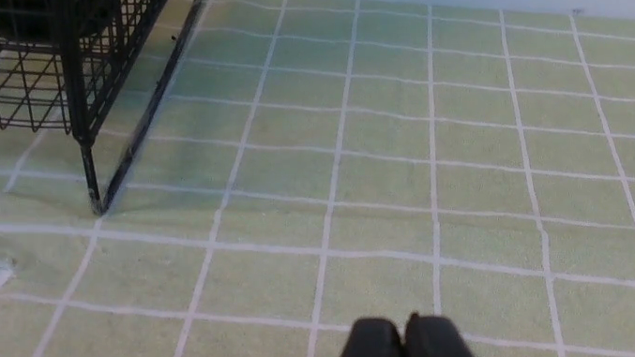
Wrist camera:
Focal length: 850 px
Give the pixel coordinates of the green checked counter. -> (508, 183)
I need to know which is nearer the camera, the spot at (480, 353) or the spot at (173, 104). -> The spot at (480, 353)
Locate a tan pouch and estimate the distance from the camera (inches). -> Not in this picture
Less than 9.5 inches between the lens and the spot at (502, 172)? -> No
